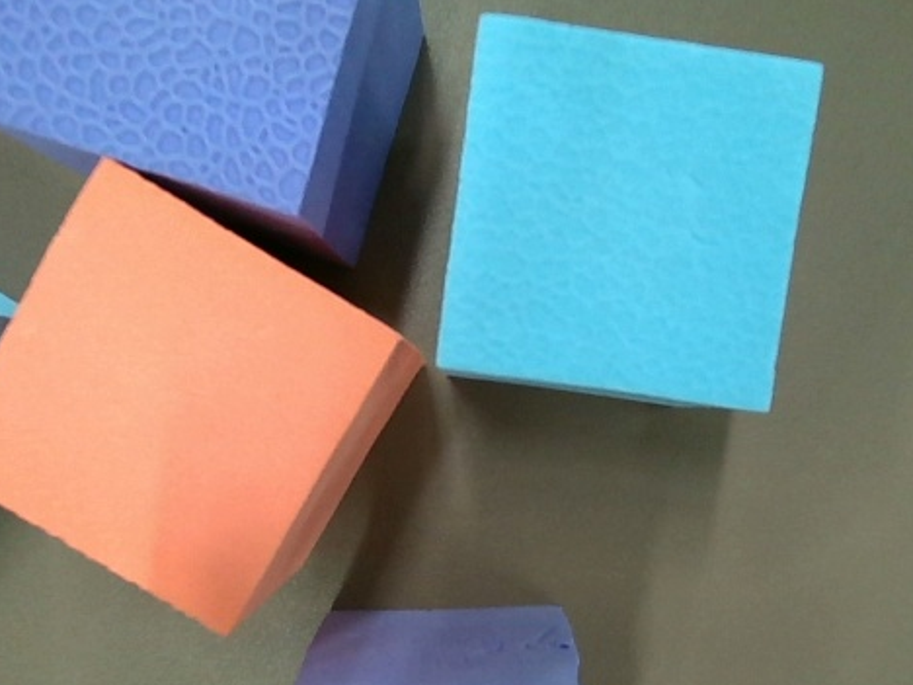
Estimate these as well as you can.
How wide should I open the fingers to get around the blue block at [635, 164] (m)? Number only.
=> 0.06
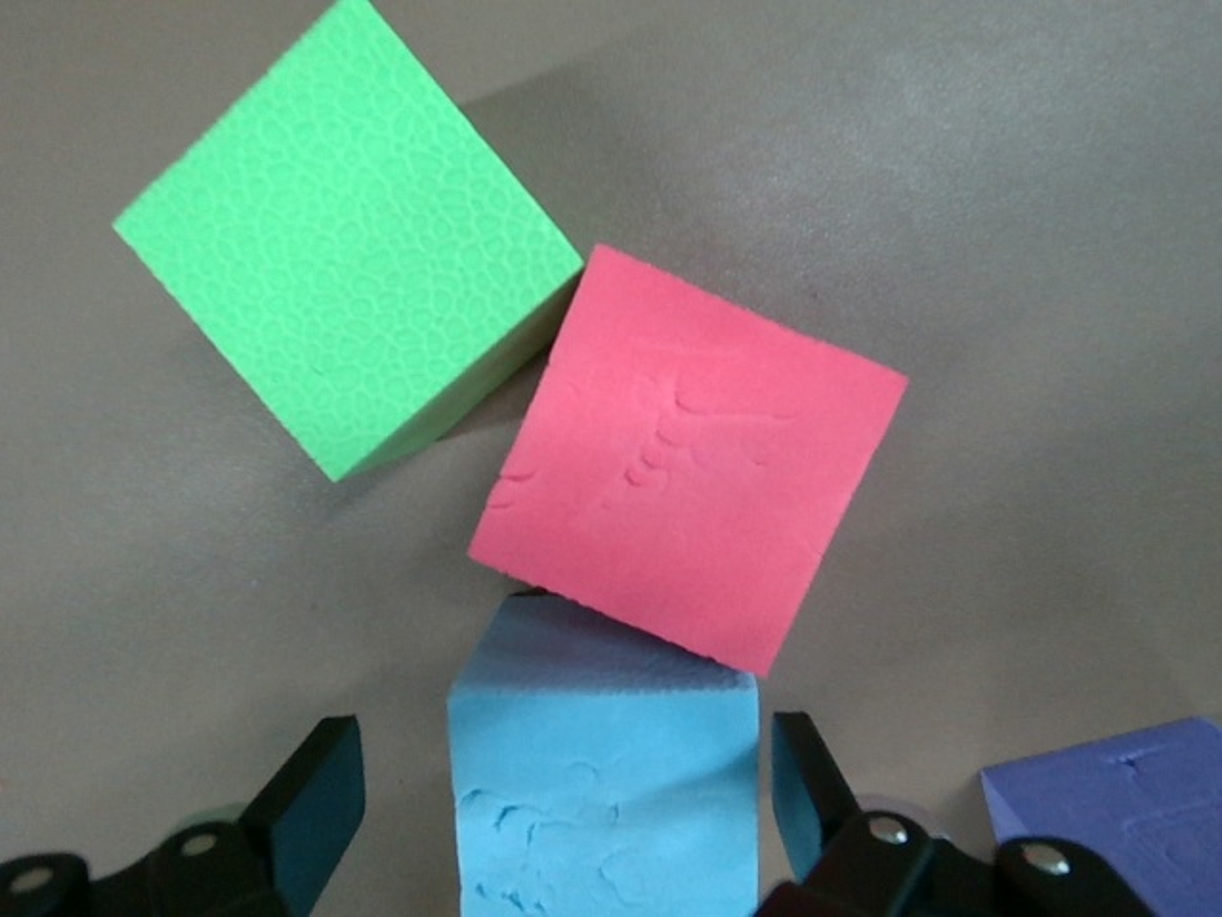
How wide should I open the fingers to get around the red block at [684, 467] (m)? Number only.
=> 0.06
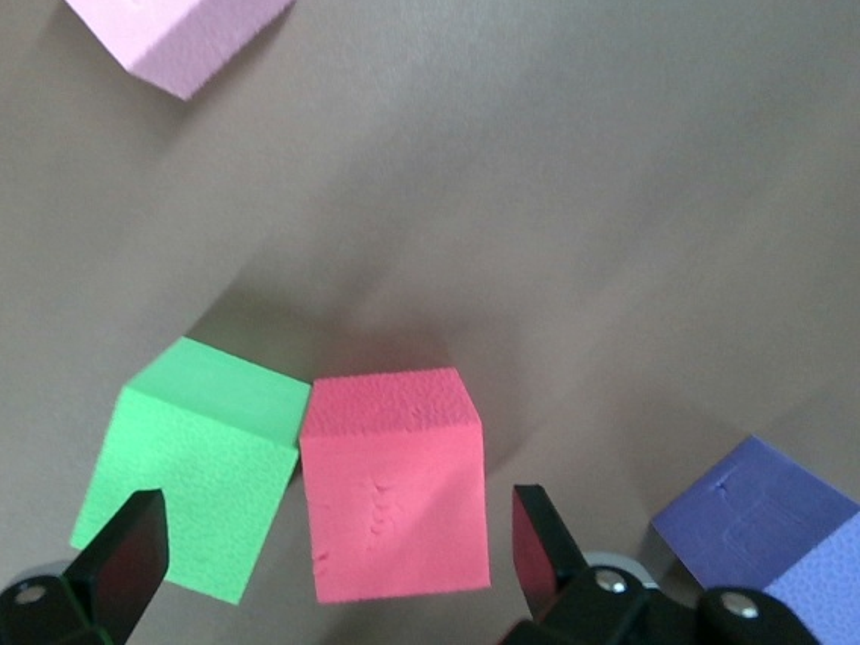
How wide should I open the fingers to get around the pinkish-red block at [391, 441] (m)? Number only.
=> 0.06
